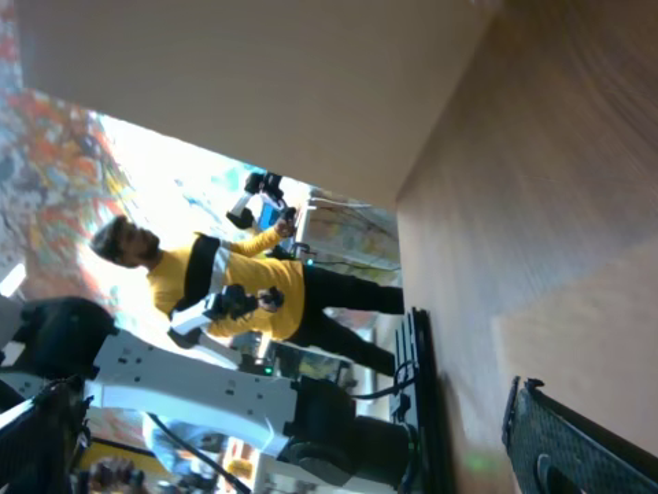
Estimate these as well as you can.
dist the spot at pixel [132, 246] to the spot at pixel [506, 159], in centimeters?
Straight line: 161.9 centimeters.
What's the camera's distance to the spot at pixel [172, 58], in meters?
Around 0.762 meters.
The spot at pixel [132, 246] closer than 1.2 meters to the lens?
Nope.
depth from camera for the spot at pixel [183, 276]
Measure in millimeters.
1865 millimeters.
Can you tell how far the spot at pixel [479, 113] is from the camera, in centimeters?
Maybe 61.6 centimeters.
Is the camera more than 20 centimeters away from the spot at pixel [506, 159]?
Yep.
